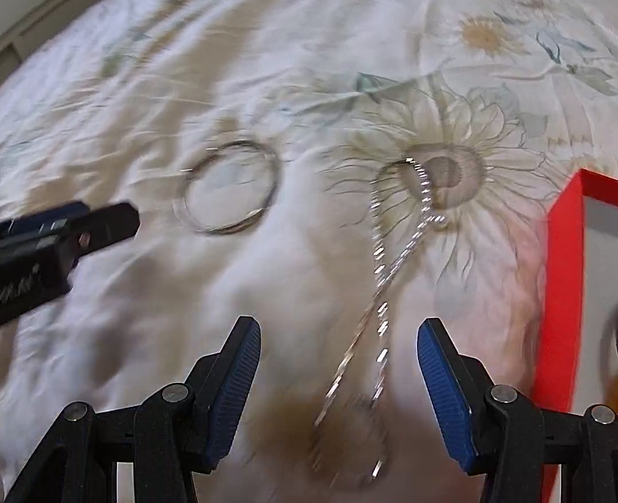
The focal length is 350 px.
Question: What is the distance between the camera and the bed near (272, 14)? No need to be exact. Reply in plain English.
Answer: 331 mm.

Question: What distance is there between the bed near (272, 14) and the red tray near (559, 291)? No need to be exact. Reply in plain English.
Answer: Around 382 mm, point to point.

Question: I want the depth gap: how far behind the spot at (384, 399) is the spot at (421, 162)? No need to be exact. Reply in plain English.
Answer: I'd say 53 mm.

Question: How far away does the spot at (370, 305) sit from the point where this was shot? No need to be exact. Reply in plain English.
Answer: Roughly 158 mm from the viewpoint.

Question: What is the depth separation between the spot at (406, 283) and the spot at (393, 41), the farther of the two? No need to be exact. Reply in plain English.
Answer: Just about 110 mm.

